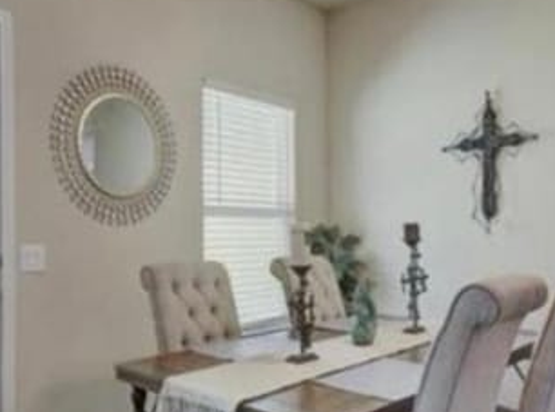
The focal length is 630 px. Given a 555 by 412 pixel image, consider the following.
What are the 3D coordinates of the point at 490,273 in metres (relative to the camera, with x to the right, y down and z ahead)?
(1.16, 0.37, 3.53)

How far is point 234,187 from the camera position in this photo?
3.74m

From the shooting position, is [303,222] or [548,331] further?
[303,222]

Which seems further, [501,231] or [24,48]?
[501,231]

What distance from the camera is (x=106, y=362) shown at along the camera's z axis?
9.58 ft

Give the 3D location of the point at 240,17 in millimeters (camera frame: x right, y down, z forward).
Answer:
(-229, -1116, 3754)

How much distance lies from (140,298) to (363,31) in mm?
2315

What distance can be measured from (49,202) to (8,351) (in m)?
0.66

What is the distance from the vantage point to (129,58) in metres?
3.08

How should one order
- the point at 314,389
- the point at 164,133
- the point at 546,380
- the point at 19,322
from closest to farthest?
1. the point at 314,389
2. the point at 546,380
3. the point at 19,322
4. the point at 164,133

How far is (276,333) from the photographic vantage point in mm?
2674

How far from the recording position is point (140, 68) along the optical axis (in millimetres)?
3128

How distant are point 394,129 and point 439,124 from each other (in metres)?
0.32

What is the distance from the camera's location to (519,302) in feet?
5.09

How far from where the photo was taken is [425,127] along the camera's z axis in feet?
12.6

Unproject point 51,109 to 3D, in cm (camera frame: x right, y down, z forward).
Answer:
(-101, -43, 273)

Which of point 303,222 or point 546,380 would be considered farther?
point 303,222

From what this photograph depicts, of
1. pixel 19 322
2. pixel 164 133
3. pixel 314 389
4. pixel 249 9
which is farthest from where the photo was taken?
pixel 249 9

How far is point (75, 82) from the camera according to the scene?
282 centimetres

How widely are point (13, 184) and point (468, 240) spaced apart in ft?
8.00

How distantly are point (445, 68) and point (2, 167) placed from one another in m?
2.52

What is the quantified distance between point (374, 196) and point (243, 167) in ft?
2.89

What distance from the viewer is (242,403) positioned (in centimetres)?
168
